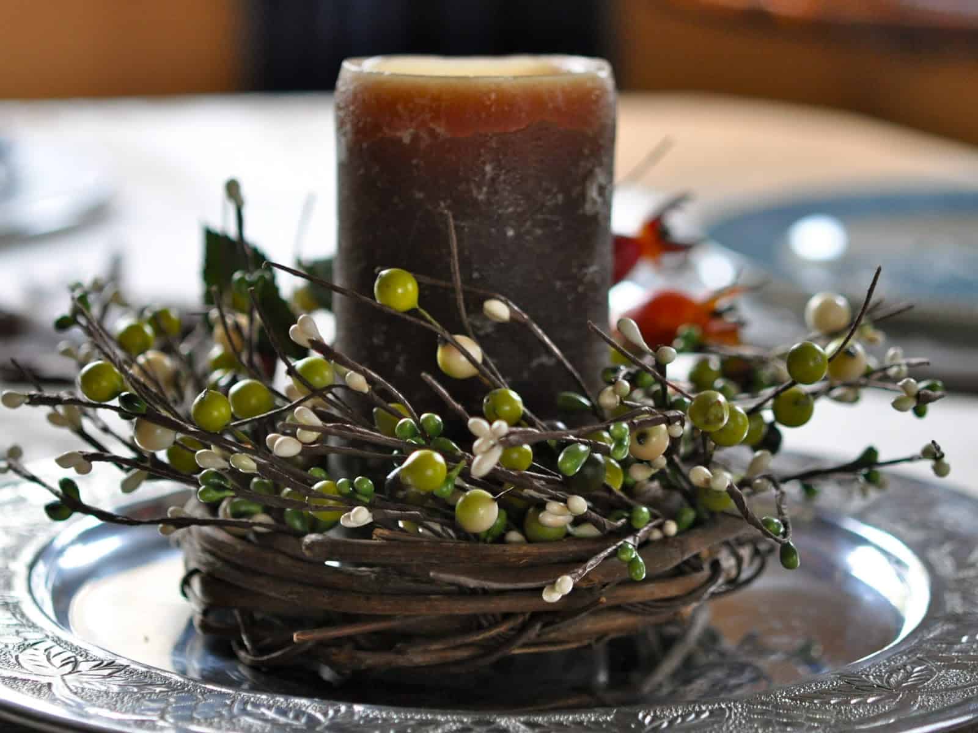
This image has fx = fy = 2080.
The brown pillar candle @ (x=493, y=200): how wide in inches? Looks like 2.7 inches.
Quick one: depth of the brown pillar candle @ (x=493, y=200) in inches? It's roughly 20.8 inches from the lens.
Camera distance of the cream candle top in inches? About 20.5 inches from the camera.
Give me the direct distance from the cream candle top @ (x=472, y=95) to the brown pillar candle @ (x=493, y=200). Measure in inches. I get 1.1 inches.
